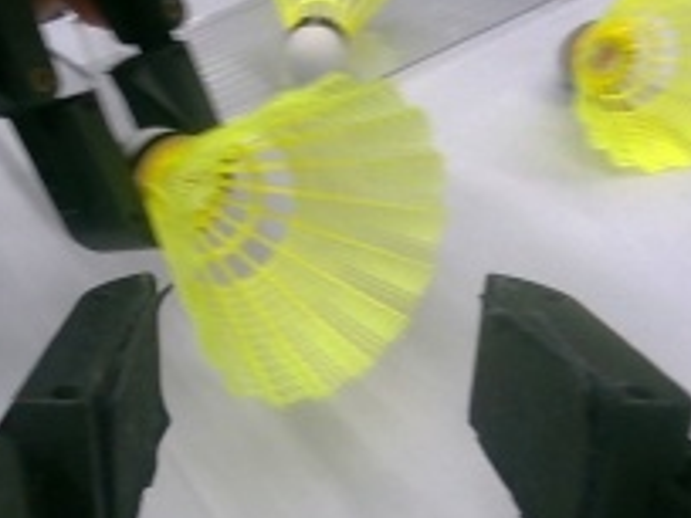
> 10 cm: is point 465,106 farther than that from the camera? Format: JSON
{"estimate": true}
> Say the depth of point 194,441. I need it in centimeters. Format: JSON
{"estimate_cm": 19}
> how much deeper in the frame is point 340,187 than point 689,468
I need it in centimeters. Format: JSON
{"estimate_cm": 9}
